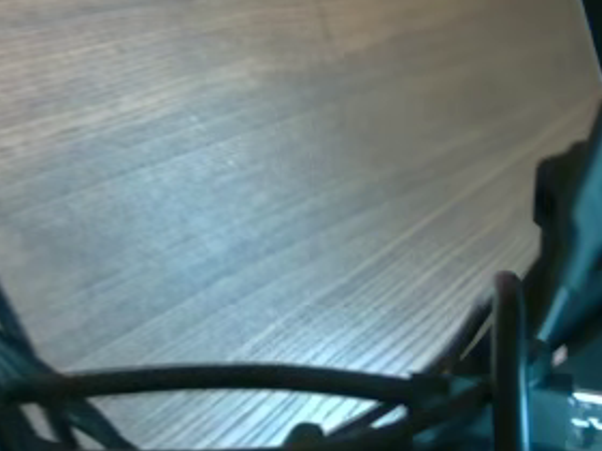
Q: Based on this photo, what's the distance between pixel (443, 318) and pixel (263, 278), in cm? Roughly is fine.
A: approximately 16 centimeters
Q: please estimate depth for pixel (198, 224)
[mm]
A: approximately 337 millimeters
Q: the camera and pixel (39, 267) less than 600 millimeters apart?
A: yes
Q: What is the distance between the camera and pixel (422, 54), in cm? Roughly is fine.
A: approximately 48 centimeters
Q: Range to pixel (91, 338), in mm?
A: approximately 293 millimeters
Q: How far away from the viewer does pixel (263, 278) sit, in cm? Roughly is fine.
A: approximately 36 centimeters
